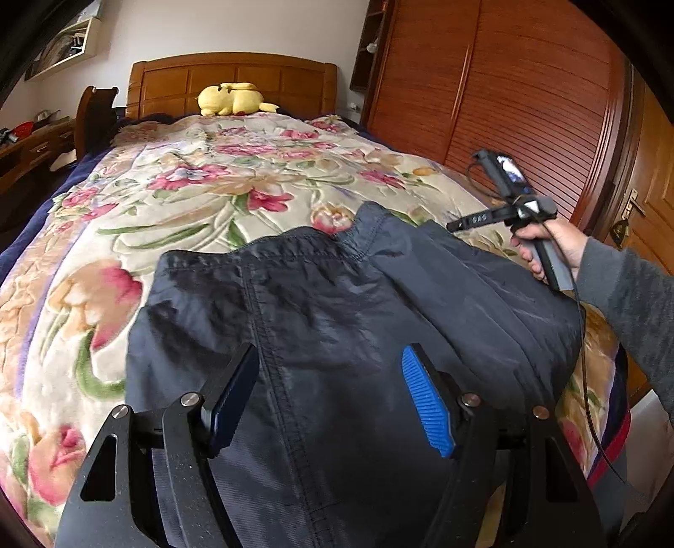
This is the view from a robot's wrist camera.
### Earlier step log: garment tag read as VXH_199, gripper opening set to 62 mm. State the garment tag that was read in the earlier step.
VXH_199

### Which is closest to the camera between the spot at [466, 186] and the spot at [165, 140]? Format: JSON
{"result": "spot at [466, 186]"}

### What is the distance between the camera and the cream floral quilted bedspread at [190, 190]? Use cm. Format: JSON
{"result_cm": 43.9}

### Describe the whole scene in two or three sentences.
A dark garment lies across a bed with a cream floral bedspread, with black gripper jaws in the foreground, one of them with a blue pad. A yellow plush toy rests near the wooden headboard, and tall reddish-brown wooden doors stand on the right. A hand in a grey sleeve reaches in from the right, holding a dark handheld device with a cable.

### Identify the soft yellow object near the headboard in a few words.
A plush toy

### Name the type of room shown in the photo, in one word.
Bedroom

